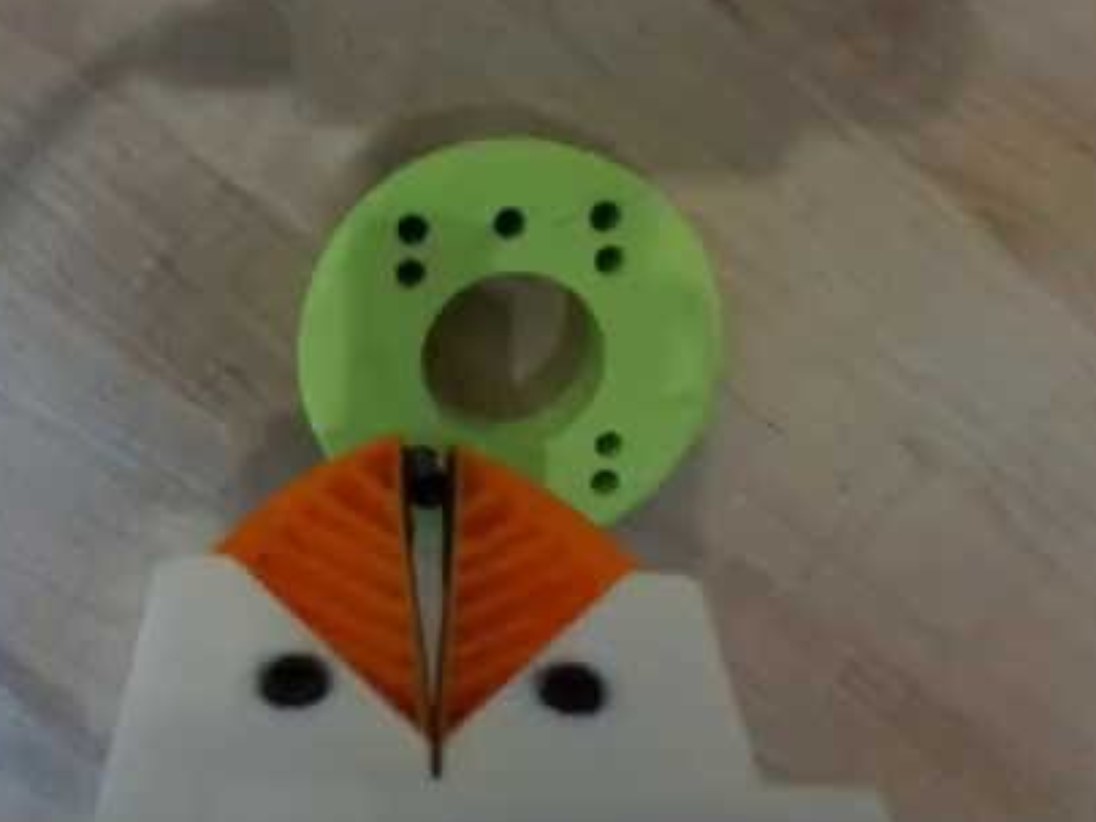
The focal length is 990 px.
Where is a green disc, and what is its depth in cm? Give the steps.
Position in the image: (619, 299)
Edges: (315, 268), (718, 367)
Size in pixels = sqrt((718 - 315)**2 + (367 - 268)**2) = 415 px
Real size ~ 8.6 cm
Distance = focal length * real size / size in pixels = 990 * 8.6 / 415 = 20.5 cm
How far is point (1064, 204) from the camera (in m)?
0.219
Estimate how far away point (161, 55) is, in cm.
19.9
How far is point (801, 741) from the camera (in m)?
0.262
